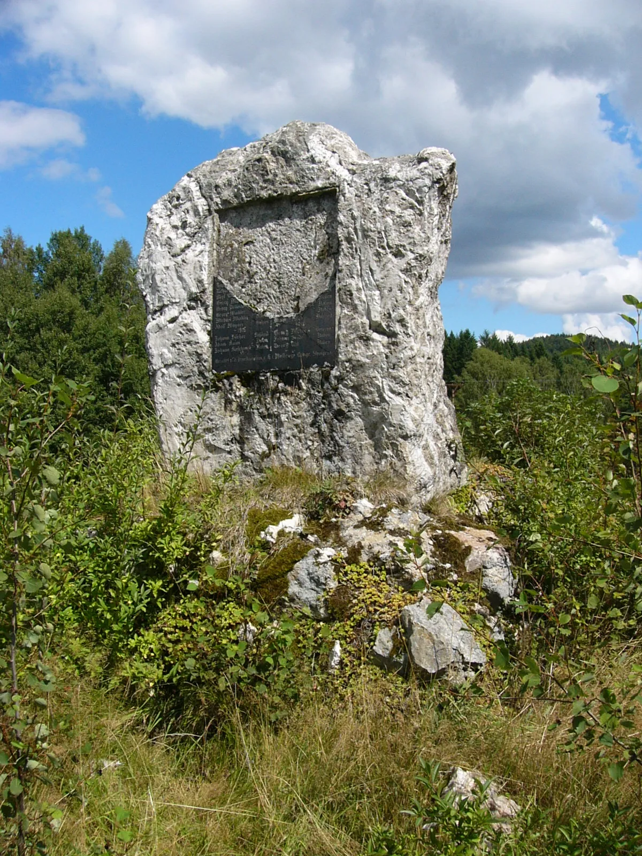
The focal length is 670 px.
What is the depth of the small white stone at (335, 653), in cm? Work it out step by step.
Edges: (336, 639), (333, 671)
Physical size: about 17.5 cm
Size in pixels = sqrt((336 - 333)^2 + (671 - 639)^2) = 32 px
Distance from the camera = focal length * physical size / size in pixels = 670 * 17.5 / 32 = 366.4 cm
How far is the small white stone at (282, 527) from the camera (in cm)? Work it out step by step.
Edges: (261, 538), (304, 519)
Physical size: about 31.0 cm
Size in pixels = sqrt((304 - 261)^2 + (538 - 519)^2) = 47 px
Distance from the camera = focal length * physical size / size in pixels = 670 * 31.0 / 47 = 441.9 cm
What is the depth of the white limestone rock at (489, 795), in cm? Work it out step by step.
Edges: (449, 776), (515, 817)
Physical size: about 30.0 cm
Size in pixels = sqrt((515 - 449)^2 + (817 - 776)^2) = 78 px
Distance from the camera = focal length * physical size / size in pixels = 670 * 30.0 / 78 = 257.7 cm
